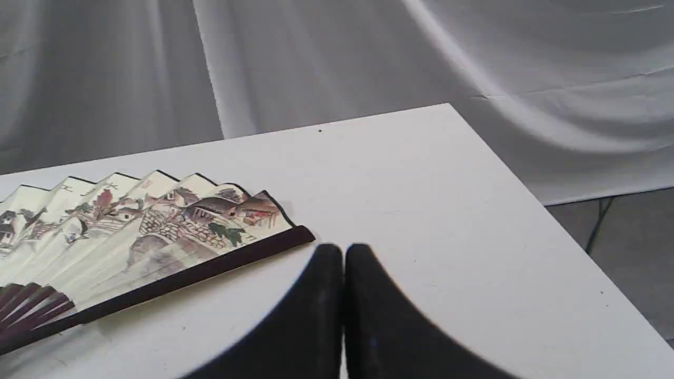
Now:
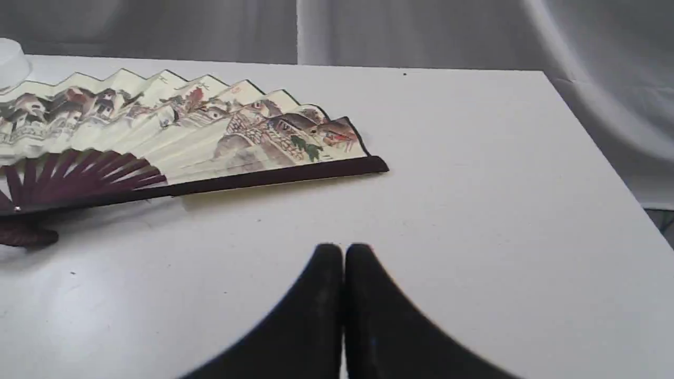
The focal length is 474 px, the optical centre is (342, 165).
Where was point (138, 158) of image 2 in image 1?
[42, 286]
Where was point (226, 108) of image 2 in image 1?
[138, 206]
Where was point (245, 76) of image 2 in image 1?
[155, 165]
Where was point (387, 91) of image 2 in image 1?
[305, 152]
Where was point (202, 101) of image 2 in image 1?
[112, 204]
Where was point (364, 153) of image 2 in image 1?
[289, 225]
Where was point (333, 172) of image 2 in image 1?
[258, 254]
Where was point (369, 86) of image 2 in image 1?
[286, 150]
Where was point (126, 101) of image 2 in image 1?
[29, 221]
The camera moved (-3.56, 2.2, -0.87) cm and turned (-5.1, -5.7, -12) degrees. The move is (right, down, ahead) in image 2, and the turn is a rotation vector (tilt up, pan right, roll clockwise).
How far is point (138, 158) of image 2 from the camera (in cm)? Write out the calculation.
Same point in image 1: (42, 286)
Lens distortion: small
With the camera's turn undone = (42, 286) rotated by (5.1, 5.7, 12) degrees = (95, 181)
Parallax in x = 95 - 138 = -43 px
Pixels from centre = 95 - 342 = -247 px
Depth = (focal length × move right - pixels from centre × move ahead) / parallax = (474 × (-3.56) - (-247) × (-0.87)) / (-43) = (-1687.44 - 214.89) / (-43) = -1902.33 / (-43) = 44.2 cm
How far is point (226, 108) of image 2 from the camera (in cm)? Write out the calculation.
Same point in image 1: (138, 206)
Lens distortion: small
With the camera's turn undone = (138, 206) rotated by (5.1, 5.7, 12) degrees = (192, 126)
Parallax in x = 192 - 226 = -34 px
Pixels from centre = 192 - 342 = -150 px
Depth = (focal length × move right - pixels from centre × move ahead) / parallax = (474 × (-3.56) - (-150) × (-0.87)) / (-34) = (-1687.44 - 130.5) / (-34) = -1817.94 / (-34) = 53.5 cm
